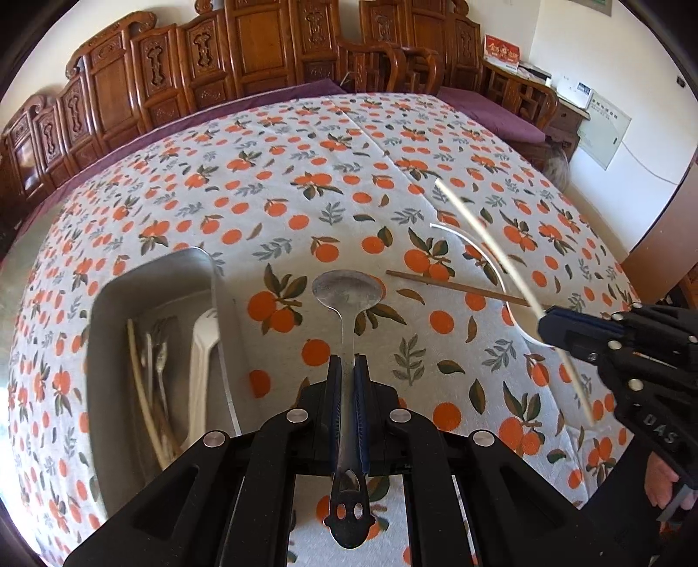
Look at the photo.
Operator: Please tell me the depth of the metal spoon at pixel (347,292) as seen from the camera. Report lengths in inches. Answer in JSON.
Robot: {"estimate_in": 5.9}
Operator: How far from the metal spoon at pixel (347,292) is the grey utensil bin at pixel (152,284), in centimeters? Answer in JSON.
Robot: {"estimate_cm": 16.7}
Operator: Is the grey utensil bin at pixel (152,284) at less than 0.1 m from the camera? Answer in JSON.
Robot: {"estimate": false}
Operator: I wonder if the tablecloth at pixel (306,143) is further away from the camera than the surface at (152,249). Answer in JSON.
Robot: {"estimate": true}
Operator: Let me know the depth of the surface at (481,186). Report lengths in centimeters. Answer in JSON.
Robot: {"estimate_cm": 31.2}
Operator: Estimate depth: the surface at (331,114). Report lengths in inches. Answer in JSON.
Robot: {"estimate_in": 16.7}
